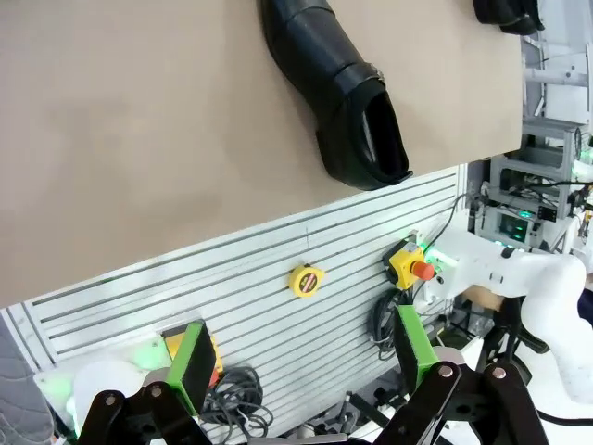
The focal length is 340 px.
depth of the spot at pixel <285, 54> = 323 mm
the spot at pixel <22, 371> distance from viewpoint = 359 mm
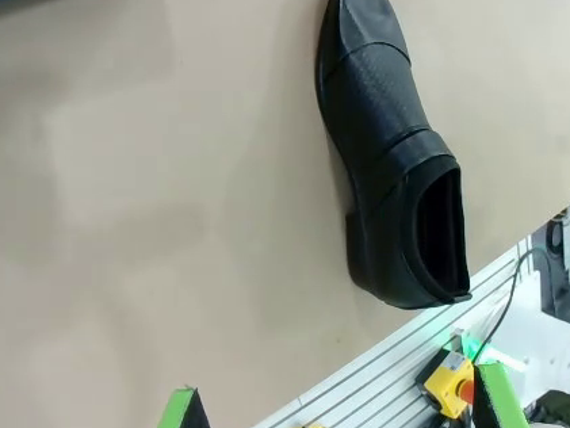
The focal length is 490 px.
depth of the spot at pixel <210, 69> = 333 mm
the spot at pixel <263, 3> distance from viewpoint = 345 mm
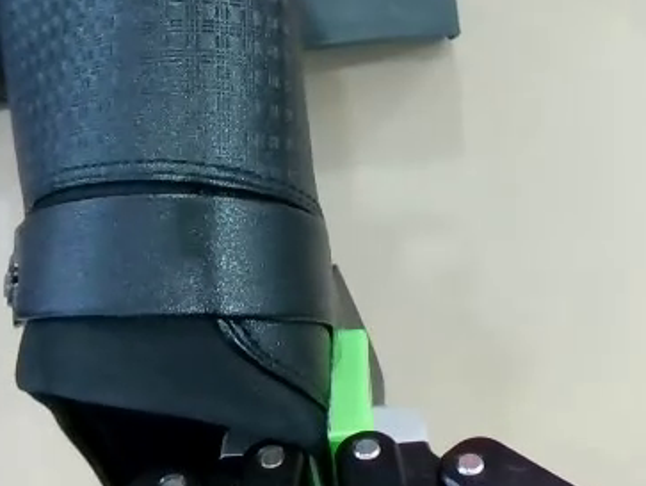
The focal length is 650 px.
depth of the spot at pixel <554, 182> = 404 mm
the spot at pixel <595, 29> distance from viewpoint = 408 mm
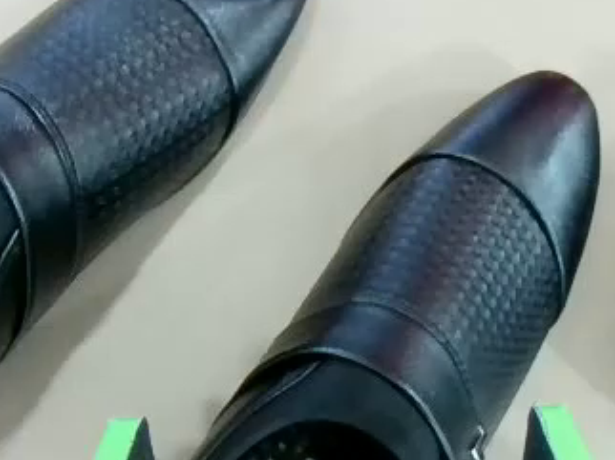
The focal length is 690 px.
depth of the spot at pixel <405, 455> = 162 mm
the spot at pixel <52, 405> distance from viewpoint = 247 mm
